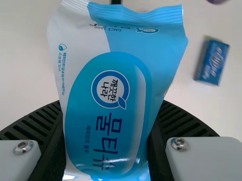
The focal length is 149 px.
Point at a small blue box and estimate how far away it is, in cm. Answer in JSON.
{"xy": [212, 62], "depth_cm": 25.7}
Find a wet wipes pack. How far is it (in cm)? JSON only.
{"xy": [110, 113], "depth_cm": 7.6}
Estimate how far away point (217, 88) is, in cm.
28.9
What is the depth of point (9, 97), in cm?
25.7
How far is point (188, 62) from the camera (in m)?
0.280
